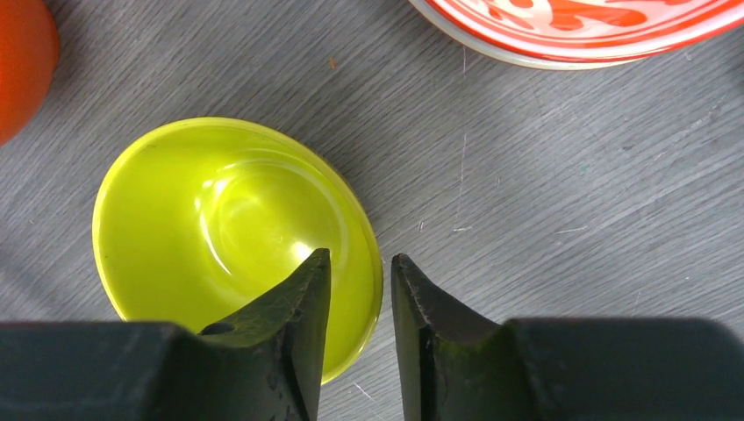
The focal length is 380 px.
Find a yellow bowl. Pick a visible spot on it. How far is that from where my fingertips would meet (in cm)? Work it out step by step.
Where the fingertips would meet: pixel (359, 261), depth ≈ 14.9 cm
Yellow bowl: pixel (220, 201), depth ≈ 17.7 cm
Forward = object depth - fingertip depth = 17.7 - 14.9 = 2.8 cm
Right of the fingertips ≈ -6.6 cm
Down from the fingertips ≈ -2.5 cm
Distance = √(forward² + right² + down²) = √(2.8² + (-6.6)² + (-2.5)²) = 7.6 cm
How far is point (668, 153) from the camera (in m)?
0.151
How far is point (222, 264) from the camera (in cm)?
18.7
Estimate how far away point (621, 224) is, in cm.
16.2
